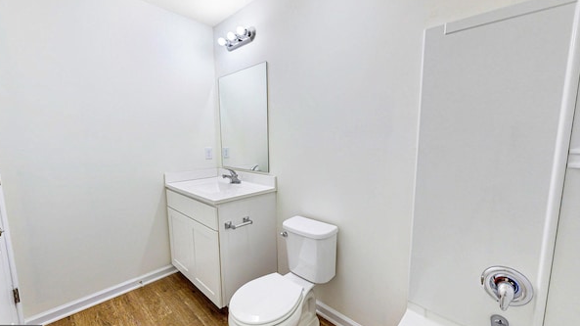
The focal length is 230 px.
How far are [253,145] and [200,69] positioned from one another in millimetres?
961

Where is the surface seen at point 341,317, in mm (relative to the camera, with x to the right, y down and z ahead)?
(351, 1036, 1539)

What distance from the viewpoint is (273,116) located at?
6.23 feet

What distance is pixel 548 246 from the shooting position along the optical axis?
0.69 metres

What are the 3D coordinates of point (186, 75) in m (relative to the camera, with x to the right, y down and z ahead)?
(-0.96, -0.81, 2.25)

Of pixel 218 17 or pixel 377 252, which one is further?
pixel 218 17

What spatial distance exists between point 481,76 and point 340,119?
29.4 inches

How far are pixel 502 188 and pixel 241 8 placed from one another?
87.3 inches

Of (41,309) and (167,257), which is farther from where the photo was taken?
(167,257)

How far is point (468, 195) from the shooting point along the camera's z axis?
837 millimetres

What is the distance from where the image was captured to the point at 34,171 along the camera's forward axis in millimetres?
1611

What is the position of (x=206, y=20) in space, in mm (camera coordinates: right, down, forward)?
(-774, -1340, 2258)

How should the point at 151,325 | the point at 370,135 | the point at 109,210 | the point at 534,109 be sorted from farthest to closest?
the point at 109,210 > the point at 151,325 > the point at 370,135 > the point at 534,109

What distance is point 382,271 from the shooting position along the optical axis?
4.32ft

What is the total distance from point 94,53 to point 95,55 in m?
0.01

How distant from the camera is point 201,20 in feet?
7.42

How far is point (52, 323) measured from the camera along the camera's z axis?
5.48 feet

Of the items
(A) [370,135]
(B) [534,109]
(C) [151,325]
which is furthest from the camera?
(C) [151,325]

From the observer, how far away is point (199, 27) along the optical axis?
230cm

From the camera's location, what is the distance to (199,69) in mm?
2326

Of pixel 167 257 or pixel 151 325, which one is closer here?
pixel 151 325

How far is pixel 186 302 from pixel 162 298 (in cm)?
23

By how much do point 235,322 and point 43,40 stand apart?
2.12 meters
